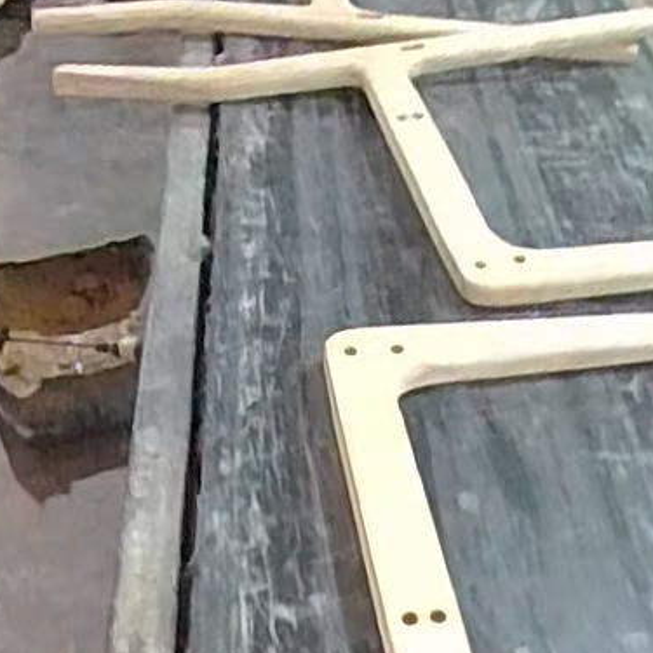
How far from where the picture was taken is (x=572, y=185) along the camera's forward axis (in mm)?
1208

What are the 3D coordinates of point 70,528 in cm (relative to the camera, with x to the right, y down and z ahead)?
(-40.6, 32.1, 168.7)

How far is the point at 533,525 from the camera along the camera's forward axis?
2.654 ft

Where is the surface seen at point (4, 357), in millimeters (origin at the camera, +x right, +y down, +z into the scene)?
(-558, 55, 1851)

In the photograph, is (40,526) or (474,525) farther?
(40,526)

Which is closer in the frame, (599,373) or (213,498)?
(213,498)

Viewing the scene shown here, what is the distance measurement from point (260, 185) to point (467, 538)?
512 millimetres

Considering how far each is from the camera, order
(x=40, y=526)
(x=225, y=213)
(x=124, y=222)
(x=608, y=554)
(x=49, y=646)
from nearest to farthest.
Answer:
(x=608, y=554), (x=225, y=213), (x=49, y=646), (x=40, y=526), (x=124, y=222)

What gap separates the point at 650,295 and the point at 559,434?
220 mm

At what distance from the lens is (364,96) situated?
131.4 centimetres

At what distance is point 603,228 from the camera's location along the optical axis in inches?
44.03

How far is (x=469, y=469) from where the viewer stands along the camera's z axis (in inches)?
33.25

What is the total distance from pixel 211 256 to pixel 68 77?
36.5 cm

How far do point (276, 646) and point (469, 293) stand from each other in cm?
43.0

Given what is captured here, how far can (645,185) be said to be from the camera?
1.165 m

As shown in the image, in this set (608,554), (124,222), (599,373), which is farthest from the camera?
(124,222)

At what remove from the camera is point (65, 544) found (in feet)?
5.453

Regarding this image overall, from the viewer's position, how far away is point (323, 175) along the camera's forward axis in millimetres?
1193

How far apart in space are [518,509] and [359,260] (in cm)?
35.8

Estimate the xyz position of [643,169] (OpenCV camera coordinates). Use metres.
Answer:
(0.355, -0.176, 1.197)

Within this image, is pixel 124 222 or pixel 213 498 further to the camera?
pixel 124 222

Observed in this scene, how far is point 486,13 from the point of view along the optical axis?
62.41 inches

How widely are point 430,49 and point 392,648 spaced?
897 millimetres
